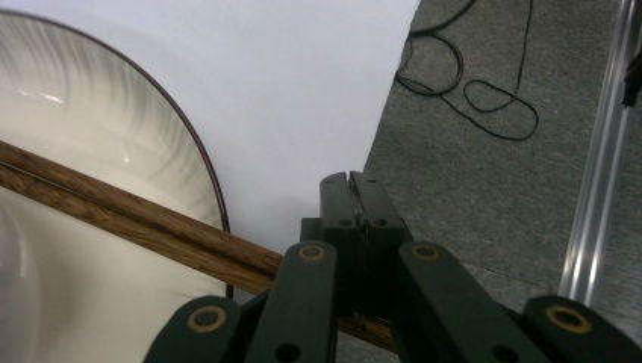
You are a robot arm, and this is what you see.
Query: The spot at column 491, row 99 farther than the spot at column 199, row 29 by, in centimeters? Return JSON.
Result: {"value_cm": 69.8}
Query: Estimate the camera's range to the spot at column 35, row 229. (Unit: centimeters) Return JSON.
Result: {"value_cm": 12.5}
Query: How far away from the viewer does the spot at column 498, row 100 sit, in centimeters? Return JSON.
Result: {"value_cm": 85.1}
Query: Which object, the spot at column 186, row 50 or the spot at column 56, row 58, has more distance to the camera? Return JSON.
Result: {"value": "spot at column 186, row 50"}
